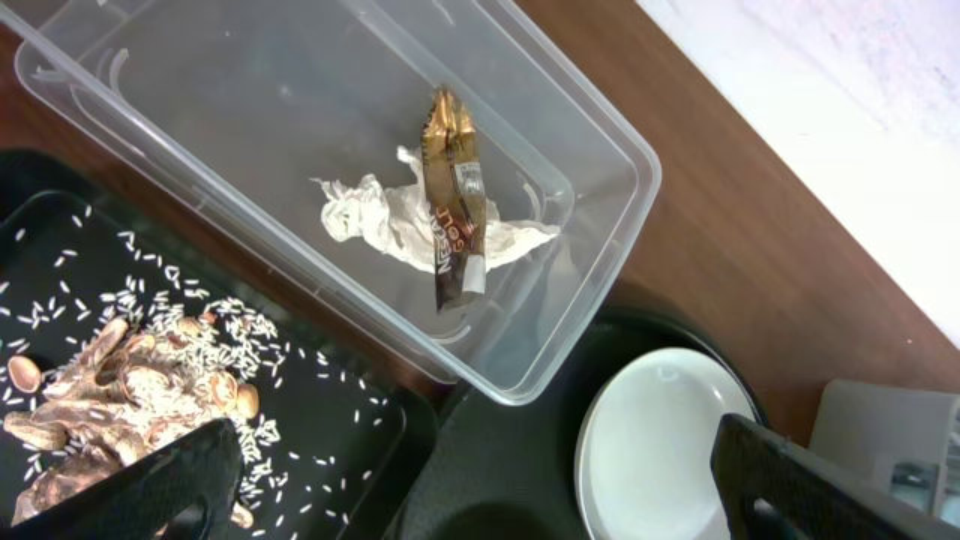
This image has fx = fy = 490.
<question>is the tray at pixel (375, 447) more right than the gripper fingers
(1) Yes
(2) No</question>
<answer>2</answer>
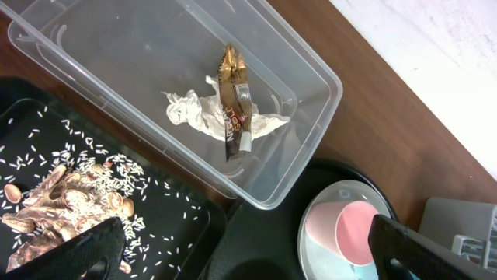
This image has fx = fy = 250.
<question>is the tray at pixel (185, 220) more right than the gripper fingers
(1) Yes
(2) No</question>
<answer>2</answer>
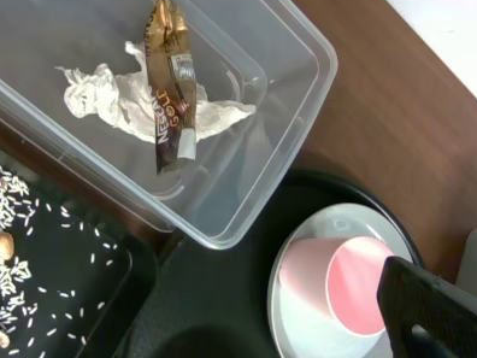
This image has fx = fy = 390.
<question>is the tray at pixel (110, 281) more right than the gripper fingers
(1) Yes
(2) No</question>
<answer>2</answer>
